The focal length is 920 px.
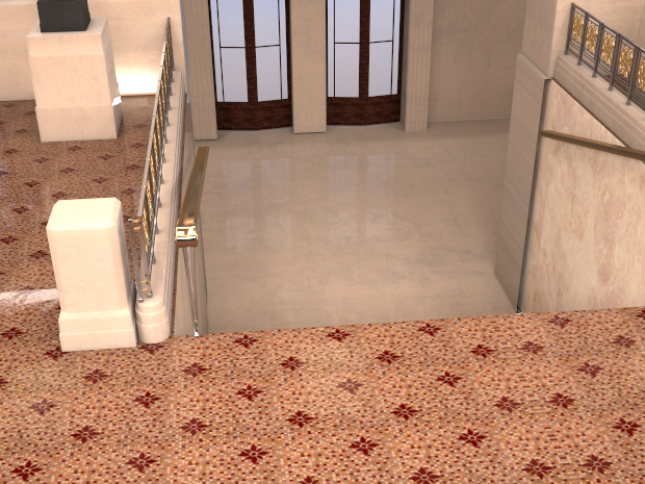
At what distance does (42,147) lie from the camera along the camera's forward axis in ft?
28.1

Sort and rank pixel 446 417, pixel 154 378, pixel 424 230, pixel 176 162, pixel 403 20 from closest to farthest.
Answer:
1. pixel 446 417
2. pixel 154 378
3. pixel 176 162
4. pixel 424 230
5. pixel 403 20

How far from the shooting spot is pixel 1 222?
7.11m

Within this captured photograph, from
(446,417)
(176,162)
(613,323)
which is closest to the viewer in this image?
(446,417)

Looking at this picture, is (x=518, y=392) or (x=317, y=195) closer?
(x=518, y=392)

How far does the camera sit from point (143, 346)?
5507 millimetres

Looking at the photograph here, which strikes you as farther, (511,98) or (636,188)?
(511,98)

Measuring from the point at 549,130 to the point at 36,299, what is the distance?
20.0 ft

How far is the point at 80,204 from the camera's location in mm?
5392

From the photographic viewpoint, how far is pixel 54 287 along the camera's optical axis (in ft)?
20.2

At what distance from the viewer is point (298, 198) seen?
15.0 meters

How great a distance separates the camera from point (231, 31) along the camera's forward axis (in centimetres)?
1695

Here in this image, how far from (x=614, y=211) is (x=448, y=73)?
9598 millimetres

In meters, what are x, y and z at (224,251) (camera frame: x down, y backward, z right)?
(0.14, -13.28, -1.42)

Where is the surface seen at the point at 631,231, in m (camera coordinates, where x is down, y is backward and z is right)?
(-0.09, -8.35, 2.79)

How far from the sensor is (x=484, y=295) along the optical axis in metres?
12.1

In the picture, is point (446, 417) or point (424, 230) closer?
point (446, 417)

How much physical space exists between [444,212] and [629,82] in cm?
593

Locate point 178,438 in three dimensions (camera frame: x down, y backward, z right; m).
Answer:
(1.02, -4.70, -0.75)

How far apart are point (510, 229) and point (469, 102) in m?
6.88

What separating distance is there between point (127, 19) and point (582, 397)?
654 cm

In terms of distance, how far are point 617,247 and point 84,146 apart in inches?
199

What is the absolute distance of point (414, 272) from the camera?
41.5 feet
